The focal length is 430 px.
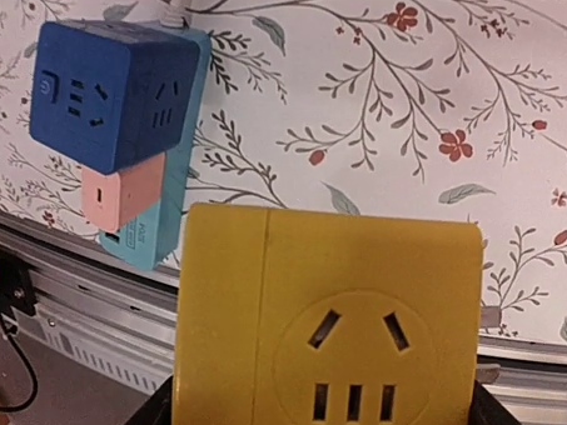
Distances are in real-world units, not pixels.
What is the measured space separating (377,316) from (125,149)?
0.142m

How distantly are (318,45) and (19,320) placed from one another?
1.509ft

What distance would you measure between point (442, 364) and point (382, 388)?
0.040 ft

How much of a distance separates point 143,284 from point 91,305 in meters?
0.077

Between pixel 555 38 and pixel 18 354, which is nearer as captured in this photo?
pixel 555 38

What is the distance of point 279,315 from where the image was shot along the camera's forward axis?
0.076 m

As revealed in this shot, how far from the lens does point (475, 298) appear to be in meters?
0.075

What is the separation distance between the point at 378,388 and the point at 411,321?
0.045ft

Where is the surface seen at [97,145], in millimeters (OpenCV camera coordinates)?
(-82, -28, 173)

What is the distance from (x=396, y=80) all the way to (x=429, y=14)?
0.040 metres

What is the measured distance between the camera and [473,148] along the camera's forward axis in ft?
0.692

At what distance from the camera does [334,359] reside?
75 mm

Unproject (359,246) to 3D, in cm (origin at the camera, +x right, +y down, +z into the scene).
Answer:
(1.4, 0.6, 7.8)

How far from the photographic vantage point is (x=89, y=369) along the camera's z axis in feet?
1.373

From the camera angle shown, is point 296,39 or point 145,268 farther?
point 145,268

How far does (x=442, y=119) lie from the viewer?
0.690 ft

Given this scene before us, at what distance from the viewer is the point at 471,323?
74 mm

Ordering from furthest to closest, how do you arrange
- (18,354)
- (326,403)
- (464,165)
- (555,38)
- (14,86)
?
(18,354) → (14,86) → (464,165) → (555,38) → (326,403)

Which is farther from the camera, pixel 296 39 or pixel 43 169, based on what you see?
pixel 43 169

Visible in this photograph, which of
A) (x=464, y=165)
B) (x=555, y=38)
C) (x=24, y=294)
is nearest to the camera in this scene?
(x=555, y=38)

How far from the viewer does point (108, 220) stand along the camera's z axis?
0.215 meters

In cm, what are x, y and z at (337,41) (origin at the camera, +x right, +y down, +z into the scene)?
(2.8, -9.0, 21.1)

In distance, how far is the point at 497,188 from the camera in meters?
0.215
